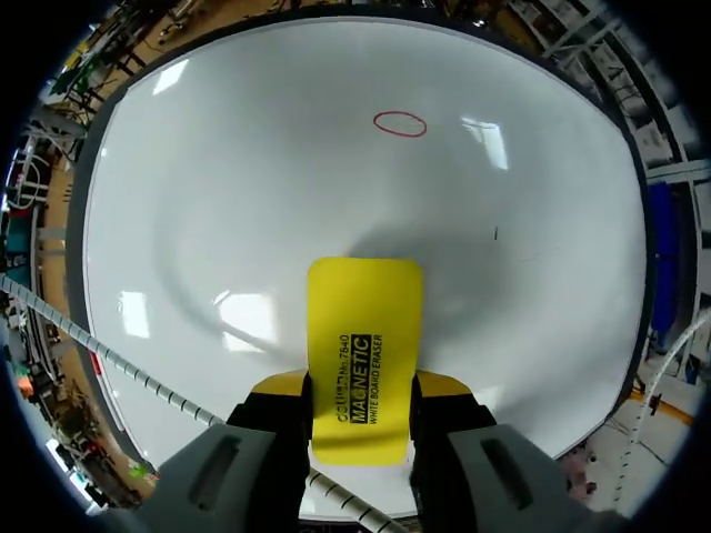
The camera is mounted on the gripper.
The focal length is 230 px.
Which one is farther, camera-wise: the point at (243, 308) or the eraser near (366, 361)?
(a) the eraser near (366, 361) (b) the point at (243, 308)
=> (b)
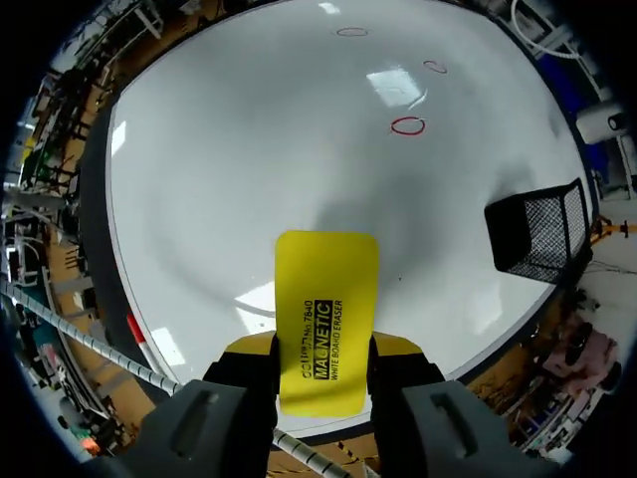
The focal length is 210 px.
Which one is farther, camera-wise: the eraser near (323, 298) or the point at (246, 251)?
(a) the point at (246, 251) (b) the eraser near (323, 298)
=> (a)
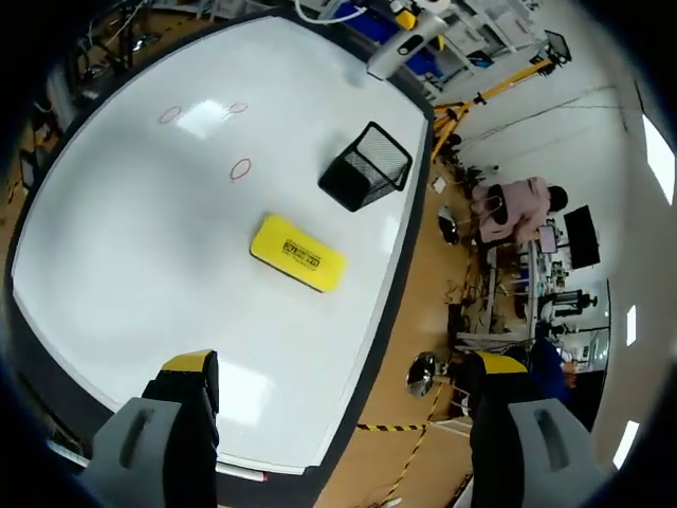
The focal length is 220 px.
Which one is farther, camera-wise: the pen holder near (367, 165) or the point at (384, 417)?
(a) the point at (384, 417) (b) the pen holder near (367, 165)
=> (a)
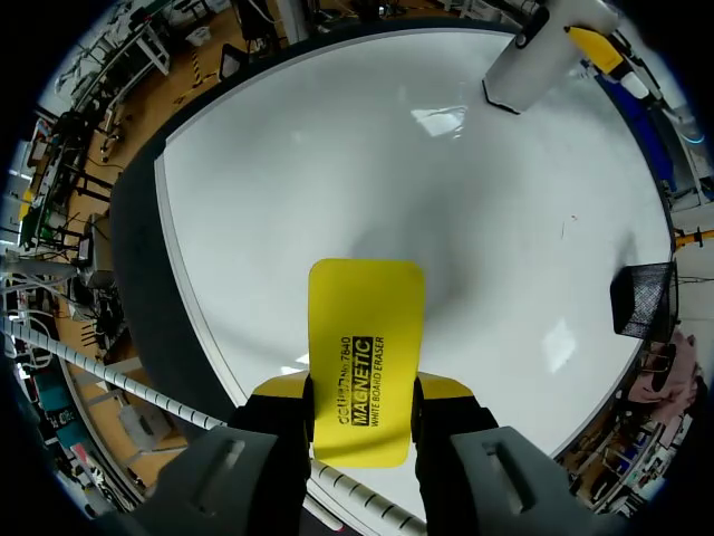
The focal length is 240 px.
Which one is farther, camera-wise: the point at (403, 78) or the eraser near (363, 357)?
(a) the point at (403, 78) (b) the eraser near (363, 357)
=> (a)
